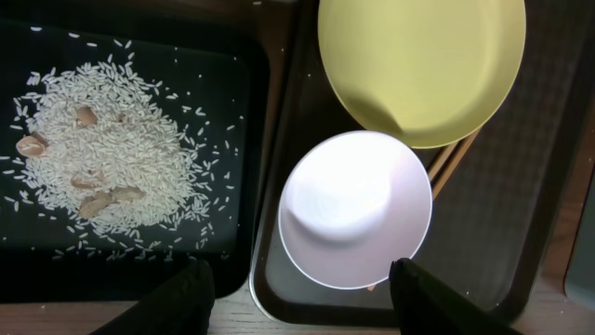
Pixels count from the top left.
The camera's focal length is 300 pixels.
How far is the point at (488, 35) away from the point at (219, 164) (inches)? 10.1 inches
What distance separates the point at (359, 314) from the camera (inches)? 11.3 inches
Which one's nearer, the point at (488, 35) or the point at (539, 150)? the point at (488, 35)
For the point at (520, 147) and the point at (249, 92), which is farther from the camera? the point at (520, 147)
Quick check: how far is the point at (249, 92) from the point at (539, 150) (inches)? 11.7 inches
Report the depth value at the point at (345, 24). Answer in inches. 9.5 inches
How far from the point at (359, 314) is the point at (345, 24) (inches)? 10.2 inches
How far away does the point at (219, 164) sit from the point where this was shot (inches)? 9.4 inches
